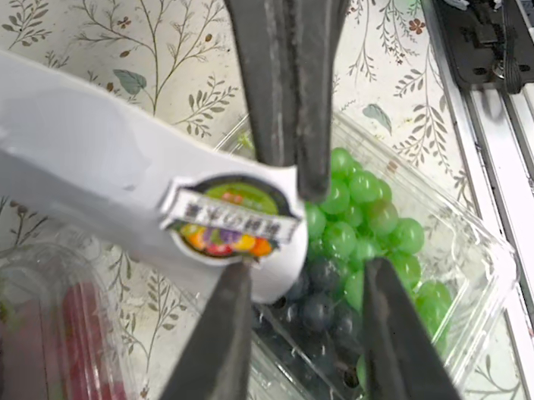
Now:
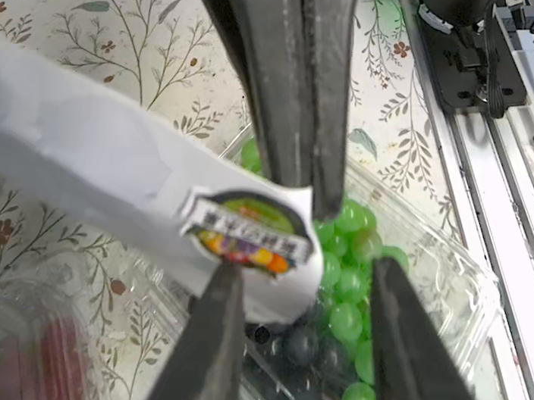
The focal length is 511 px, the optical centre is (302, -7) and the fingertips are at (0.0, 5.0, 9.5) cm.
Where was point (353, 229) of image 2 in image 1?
[368, 199]
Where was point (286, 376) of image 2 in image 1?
[302, 341]
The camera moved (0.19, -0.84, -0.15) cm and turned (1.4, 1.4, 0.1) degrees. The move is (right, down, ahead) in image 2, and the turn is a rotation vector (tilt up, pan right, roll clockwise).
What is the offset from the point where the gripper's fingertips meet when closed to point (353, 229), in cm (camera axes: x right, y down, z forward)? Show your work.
In image 1: (368, 199)
Lens distortion: small, but non-square pixels can throw off triangulation
Depth: about 29.9 cm
Right of the camera: about 3.0 cm
Down from the camera: about 12.9 cm
From the fingertips = (right, down, depth) - fingertips = (3.0, 12.9, 29.9) - (0.0, 5.0, 9.5) = (3.0, 7.9, 20.4) cm
Between the fingers? no
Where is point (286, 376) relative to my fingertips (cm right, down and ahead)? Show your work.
In image 1: (302, 341)
Lens distortion: small, but non-square pixels can throw off triangulation
Depth: about 26.3 cm
Right of the camera: about -0.8 cm
Down from the camera: about 18.5 cm
From the fingertips = (right, down, depth) - fingertips = (-0.8, 18.5, 26.3) - (0.0, 5.0, 9.5) = (-0.8, 13.5, 16.8) cm
Between the fingers? no
